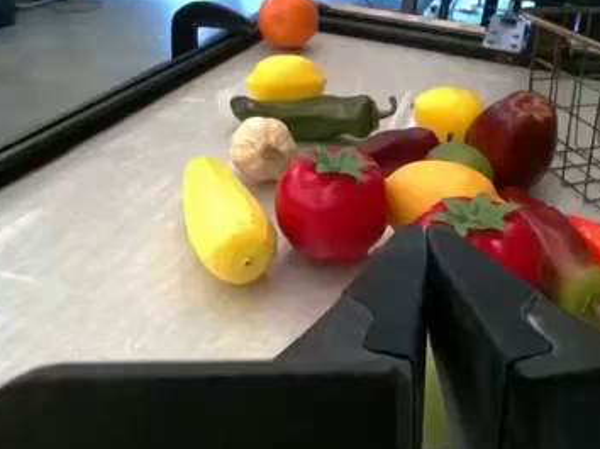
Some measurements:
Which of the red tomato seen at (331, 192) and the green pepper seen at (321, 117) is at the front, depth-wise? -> the red tomato
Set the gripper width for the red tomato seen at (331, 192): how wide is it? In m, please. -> about 0.062 metres
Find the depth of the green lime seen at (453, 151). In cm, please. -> about 38.8 centimetres
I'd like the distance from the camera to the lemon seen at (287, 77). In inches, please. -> about 19.6 inches
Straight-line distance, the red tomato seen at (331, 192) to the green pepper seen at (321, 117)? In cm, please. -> about 16.1 centimetres
